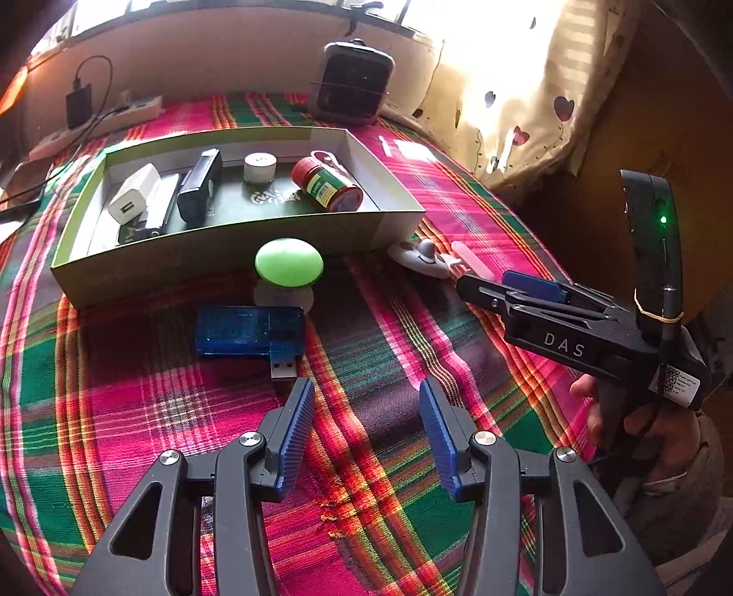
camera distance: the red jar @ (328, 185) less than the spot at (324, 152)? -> yep
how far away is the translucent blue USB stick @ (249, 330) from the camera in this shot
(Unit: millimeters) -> 122 mm
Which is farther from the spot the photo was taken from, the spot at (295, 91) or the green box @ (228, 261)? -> the spot at (295, 91)
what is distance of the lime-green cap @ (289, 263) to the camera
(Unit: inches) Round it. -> 5 in
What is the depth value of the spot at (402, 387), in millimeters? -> 144 mm
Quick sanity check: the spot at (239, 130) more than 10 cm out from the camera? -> yep
